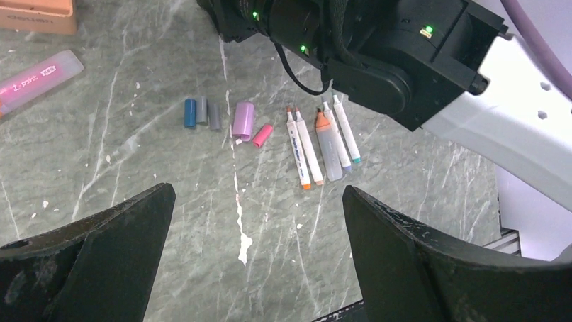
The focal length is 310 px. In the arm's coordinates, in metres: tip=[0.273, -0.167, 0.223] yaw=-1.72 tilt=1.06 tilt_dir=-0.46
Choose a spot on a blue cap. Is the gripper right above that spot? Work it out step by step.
Blue cap: at (191, 102)
Going straight down, the gripper lands at: (172, 184)
Error right in the image ≈ 0.014 m
Error up in the image ≈ 0.092 m
Image right, in the arm's axes = (cos(yaw), sin(yaw)) = (cos(-1.72), sin(-1.72)) = (-0.149, -0.989)
Image up, in the arm's axes = (-sin(yaw), cos(yaw)) = (0.989, -0.149)
Move = error right × image right + error up × image up = 0.014 × (-0.149, -0.989) + 0.092 × (0.989, -0.149) = (0.089, -0.028) m
New position = tip + move = (0.273, -0.167) + (0.089, -0.028) = (0.362, -0.195) m
Distance to move = √(0.089² + (-0.028)²) = 0.093 m
Lined up (within 0.02 m)? 0.093 ≥ 0.02, so no
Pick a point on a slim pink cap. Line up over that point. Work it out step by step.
Slim pink cap: at (266, 130)
Going straight down, the gripper lands at: (172, 184)
Error right in the image ≈ 0.110 m
Error up in the image ≈ 0.068 m
Image right, in the arm's axes = (cos(yaw), sin(yaw)) = (cos(-1.72), sin(-1.72)) = (-0.149, -0.989)
Image up, in the arm's axes = (-sin(yaw), cos(yaw)) = (0.989, -0.149)
Move = error right × image right + error up × image up = 0.110 × (-0.149, -0.989) + 0.068 × (0.989, -0.149) = (0.051, -0.119) m
New position = tip + move = (0.273, -0.167) + (0.051, -0.119) = (0.324, -0.286) m
Distance to move = √(0.051² + (-0.119)²) = 0.129 m
Lined up before the move (within 0.02 m)? 0.129 ≥ 0.02, so no
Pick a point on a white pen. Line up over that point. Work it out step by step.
White pen: at (301, 126)
Going straight down, the gripper lands at: (172, 184)
Error right in the image ≈ 0.164 m
Error up in the image ≈ 0.078 m
Image right, in the arm's axes = (cos(yaw), sin(yaw)) = (cos(-1.72), sin(-1.72)) = (-0.149, -0.989)
Image up, in the arm's axes = (-sin(yaw), cos(yaw)) = (0.989, -0.149)
Move = error right × image right + error up × image up = 0.164 × (-0.149, -0.989) + 0.078 × (0.989, -0.149) = (0.053, -0.174) m
New position = tip + move = (0.273, -0.167) + (0.053, -0.174) = (0.326, -0.341) m
Distance to move = √(0.053² + (-0.174)²) = 0.182 m
Lined up before the move (within 0.02 m)? 0.182 ≥ 0.02, so no
